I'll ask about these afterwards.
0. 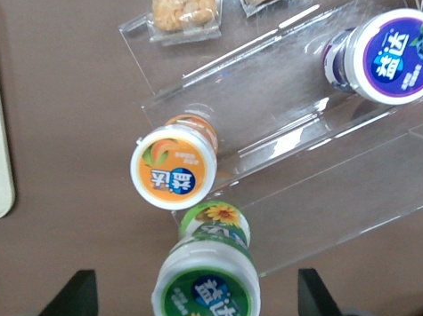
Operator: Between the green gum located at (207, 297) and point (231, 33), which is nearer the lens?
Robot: The green gum located at (207, 297), I think.
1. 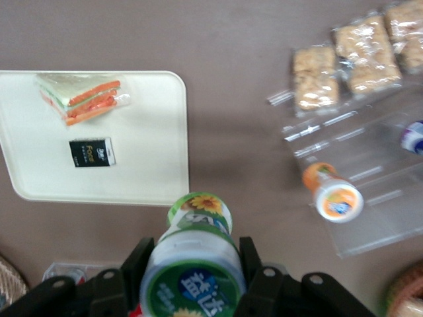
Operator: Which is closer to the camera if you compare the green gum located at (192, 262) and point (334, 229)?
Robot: It looks like the green gum located at (192, 262) is nearer.
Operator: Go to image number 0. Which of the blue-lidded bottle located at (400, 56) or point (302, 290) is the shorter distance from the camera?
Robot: Point (302, 290), it seems.
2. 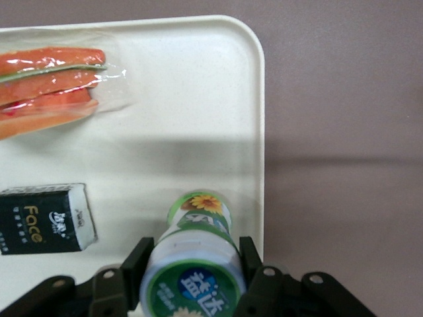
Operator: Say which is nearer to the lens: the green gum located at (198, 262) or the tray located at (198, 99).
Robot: The green gum is closest.
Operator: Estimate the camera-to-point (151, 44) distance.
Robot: Maybe 7.7 inches.
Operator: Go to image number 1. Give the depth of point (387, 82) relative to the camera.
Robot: The camera is 14.9 inches from point (387, 82).
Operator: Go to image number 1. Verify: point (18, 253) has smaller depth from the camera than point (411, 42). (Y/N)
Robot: N
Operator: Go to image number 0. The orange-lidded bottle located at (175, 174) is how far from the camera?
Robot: 8.7 inches from the camera.
